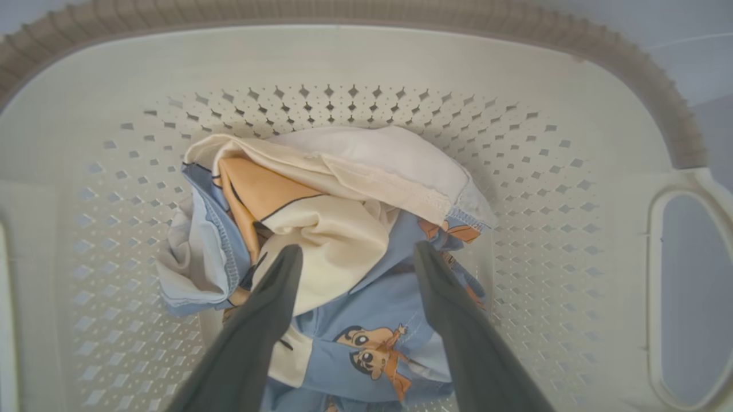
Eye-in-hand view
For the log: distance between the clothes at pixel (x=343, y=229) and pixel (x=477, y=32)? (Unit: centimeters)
10.1
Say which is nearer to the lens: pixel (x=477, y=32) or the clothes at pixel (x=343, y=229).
pixel (x=477, y=32)
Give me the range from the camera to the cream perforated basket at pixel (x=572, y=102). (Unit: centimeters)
10.6
